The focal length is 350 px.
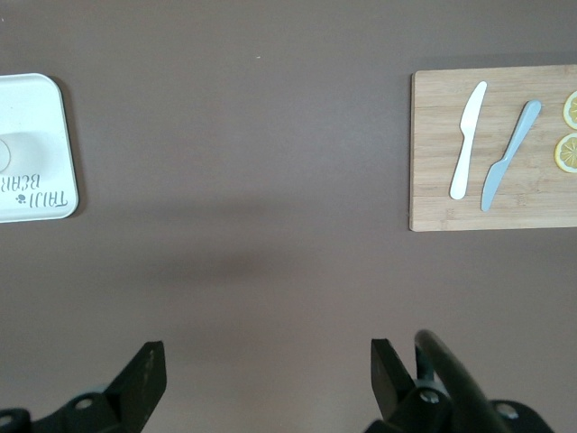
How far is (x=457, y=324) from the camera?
576 millimetres

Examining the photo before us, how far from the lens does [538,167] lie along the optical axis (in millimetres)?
521

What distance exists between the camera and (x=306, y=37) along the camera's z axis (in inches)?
20.17

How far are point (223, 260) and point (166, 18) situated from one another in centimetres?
37.5

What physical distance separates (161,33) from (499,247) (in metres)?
0.619

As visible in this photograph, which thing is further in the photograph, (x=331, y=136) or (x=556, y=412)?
(x=556, y=412)

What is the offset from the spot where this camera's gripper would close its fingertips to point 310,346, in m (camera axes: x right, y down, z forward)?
(0.044, 0.158, 0.424)

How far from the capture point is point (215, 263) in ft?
1.862

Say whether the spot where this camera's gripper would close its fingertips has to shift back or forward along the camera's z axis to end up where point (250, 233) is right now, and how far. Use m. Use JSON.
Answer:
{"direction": "forward", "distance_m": 0.395}

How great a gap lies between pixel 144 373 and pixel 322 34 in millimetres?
514

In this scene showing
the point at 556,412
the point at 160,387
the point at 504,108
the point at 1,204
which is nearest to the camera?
the point at 160,387

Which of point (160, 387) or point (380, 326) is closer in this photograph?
point (160, 387)

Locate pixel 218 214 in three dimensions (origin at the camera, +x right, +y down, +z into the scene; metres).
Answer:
(-0.114, -0.006, 0.555)

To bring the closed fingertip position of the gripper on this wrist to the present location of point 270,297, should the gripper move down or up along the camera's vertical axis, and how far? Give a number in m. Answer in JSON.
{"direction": "down", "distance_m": 0.071}

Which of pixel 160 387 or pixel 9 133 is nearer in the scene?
pixel 160 387

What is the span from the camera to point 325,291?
572 millimetres

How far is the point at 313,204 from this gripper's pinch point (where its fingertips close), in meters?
0.397

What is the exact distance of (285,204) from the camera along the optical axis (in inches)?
21.69

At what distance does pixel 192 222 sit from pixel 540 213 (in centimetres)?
54.3

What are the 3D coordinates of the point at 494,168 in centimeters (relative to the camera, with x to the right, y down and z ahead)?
(30.7, -7.5, 52.2)

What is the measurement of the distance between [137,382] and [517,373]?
67.2 cm

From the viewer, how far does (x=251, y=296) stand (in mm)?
575

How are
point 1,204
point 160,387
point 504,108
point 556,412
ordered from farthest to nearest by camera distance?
point 556,412 → point 1,204 → point 504,108 → point 160,387

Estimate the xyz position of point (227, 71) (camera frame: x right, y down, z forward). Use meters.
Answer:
(-0.095, -0.219, 0.522)

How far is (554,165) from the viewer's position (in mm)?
520

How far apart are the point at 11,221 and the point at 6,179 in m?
0.067

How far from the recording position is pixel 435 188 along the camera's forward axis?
53.0cm
